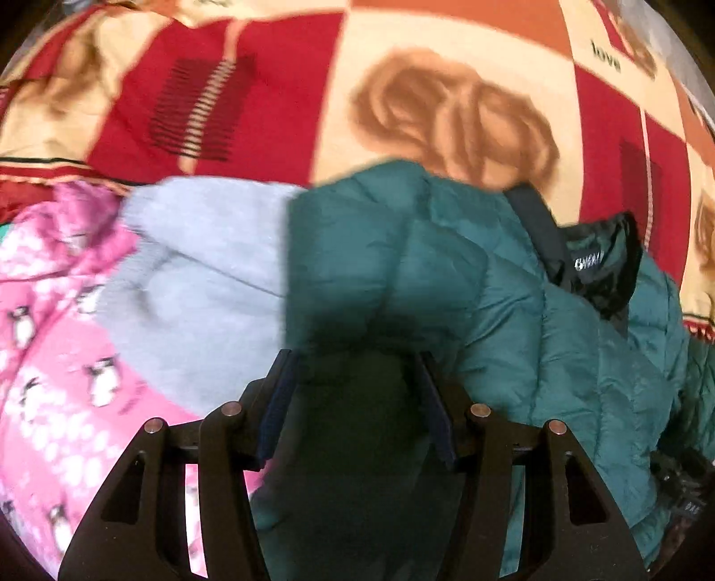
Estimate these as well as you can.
**Question:** The grey garment at <210, 286> from the jacket at <447, 268>, distance?
[A] 15.9 cm [B] 30.6 cm
**Answer:** A

**Question:** Would you say the jacket at <447, 268> or the grey garment at <210, 286> is farther from the camera?
[A] the jacket [B] the grey garment
**Answer:** B

**Question:** From the camera's point of view, which is nearer: point <160, 208> or point <274, 399>?
[A] point <274, 399> [B] point <160, 208>
**Answer:** A

**Question:** Does the gap between the lens and point <445, 73> exceed 10 cm?
[A] No [B] Yes
**Answer:** B

**Question:** How much is the distance from point <160, 208> to point <527, 89>?
[A] 52.4 cm [B] 25.1 cm [C] 36.3 cm
**Answer:** C

**Question:** Tell me the distance from the camera to point <527, 89>.
[A] 32.5 cm [B] 17.7 cm
**Answer:** B

**Question:** From the camera, how far is point <155, 272>?
[A] 130.7 cm [B] 35.8 cm [C] 68.4 cm [D] 18.7 cm
**Answer:** D

